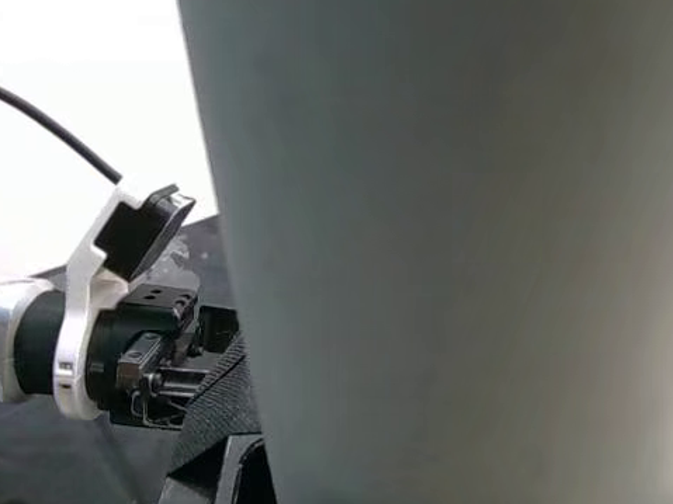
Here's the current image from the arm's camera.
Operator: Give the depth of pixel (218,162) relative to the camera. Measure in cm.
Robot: 4.9 cm.
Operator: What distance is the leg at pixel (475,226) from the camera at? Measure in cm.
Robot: 4.0 cm.
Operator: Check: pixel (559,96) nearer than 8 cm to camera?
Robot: Yes.
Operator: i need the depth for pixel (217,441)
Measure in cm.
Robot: 7.1 cm.
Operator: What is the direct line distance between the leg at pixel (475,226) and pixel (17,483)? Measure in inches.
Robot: 14.7 in.
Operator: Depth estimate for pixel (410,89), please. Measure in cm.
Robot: 3.7 cm.
